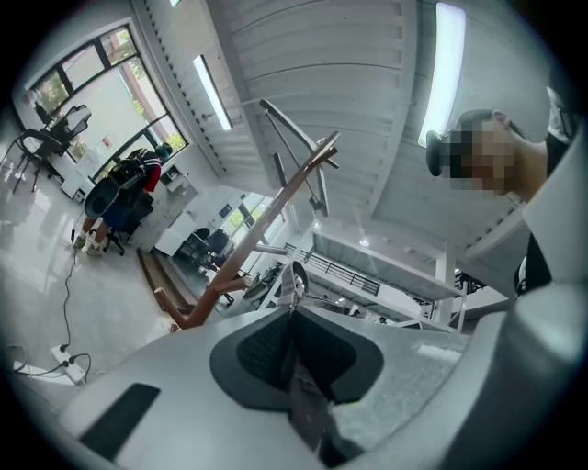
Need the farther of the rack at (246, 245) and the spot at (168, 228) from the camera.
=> the spot at (168, 228)
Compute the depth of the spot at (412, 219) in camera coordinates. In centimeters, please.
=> roughly 182.1 centimeters
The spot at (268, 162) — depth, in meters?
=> roughly 2.485 meters
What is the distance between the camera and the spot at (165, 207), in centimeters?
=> roughly 236.9 centimeters
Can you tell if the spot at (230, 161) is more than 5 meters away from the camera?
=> nope
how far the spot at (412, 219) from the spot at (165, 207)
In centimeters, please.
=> roughly 474.6 centimeters
